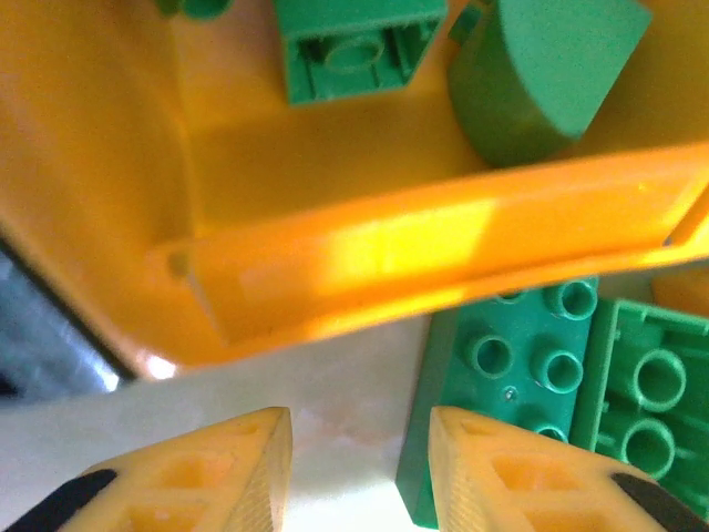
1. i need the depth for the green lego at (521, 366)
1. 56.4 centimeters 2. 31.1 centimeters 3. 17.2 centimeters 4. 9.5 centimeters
4
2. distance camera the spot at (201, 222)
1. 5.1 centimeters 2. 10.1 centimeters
2
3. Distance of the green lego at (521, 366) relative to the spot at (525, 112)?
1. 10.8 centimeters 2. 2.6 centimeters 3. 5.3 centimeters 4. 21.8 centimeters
3
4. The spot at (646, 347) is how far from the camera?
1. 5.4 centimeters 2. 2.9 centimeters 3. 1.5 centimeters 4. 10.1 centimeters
4
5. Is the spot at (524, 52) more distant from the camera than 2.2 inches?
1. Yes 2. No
1
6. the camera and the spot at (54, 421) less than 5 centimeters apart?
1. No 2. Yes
1
